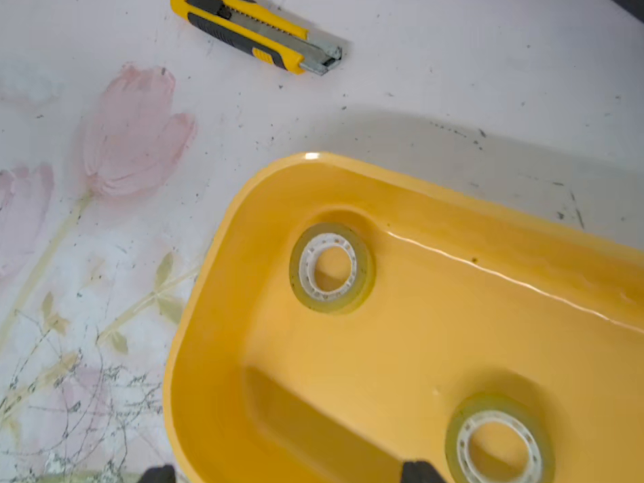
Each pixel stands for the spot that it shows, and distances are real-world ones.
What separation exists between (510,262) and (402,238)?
0.183ft

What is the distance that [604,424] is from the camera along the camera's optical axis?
0.721 ft

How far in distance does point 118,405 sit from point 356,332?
0.17 metres

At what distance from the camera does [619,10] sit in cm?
25.3

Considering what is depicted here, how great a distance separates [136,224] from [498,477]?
10.63 inches

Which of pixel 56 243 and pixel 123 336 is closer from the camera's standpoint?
pixel 123 336

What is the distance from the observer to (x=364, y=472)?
0.812ft

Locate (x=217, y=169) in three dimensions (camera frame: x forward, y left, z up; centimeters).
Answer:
(31.6, 7.5, 4.8)

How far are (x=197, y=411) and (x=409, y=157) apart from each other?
176 millimetres

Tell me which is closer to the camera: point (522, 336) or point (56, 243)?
point (522, 336)

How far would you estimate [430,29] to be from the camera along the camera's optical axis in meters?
0.28

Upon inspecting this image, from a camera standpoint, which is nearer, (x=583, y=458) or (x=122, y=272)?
(x=583, y=458)

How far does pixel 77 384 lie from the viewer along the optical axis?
320 millimetres

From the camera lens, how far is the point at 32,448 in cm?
32.2

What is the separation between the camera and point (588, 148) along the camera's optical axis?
246 mm

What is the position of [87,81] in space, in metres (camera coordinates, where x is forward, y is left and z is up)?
(0.376, 0.203, 0.130)

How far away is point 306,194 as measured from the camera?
25.5 centimetres

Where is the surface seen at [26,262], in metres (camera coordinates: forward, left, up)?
(0.359, 0.246, -0.016)

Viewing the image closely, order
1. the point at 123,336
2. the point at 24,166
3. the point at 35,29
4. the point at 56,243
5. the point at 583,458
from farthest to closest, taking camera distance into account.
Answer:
the point at 35,29, the point at 24,166, the point at 56,243, the point at 123,336, the point at 583,458

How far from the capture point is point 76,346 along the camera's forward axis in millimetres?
327

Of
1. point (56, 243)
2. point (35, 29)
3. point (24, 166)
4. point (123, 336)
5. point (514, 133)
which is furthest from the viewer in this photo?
point (35, 29)

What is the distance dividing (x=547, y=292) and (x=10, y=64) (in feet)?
1.60

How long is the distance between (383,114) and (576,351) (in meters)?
0.16
